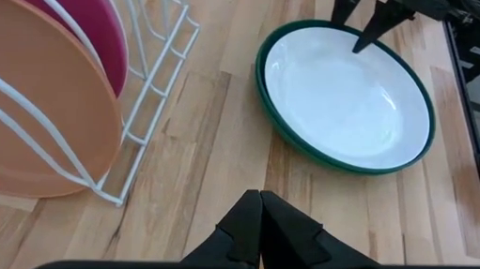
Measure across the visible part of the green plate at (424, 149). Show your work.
Actual size ≈ 24.9 cm
Opposite edges: (258, 56), (431, 140)
Apparent size = √((431 − 258)² + (140 − 56)²) = 192 px
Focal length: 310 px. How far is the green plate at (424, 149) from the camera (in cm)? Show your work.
Depth = focal length × actual size / apparent size = 310 × 24.9 / 192 = 40.2 cm
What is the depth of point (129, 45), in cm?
40.4
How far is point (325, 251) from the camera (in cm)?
6.3
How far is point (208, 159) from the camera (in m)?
0.353
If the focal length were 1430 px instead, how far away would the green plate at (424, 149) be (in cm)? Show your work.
Depth = focal length × actual size / apparent size = 1430 × 24.9 / 192 = 185.5 cm
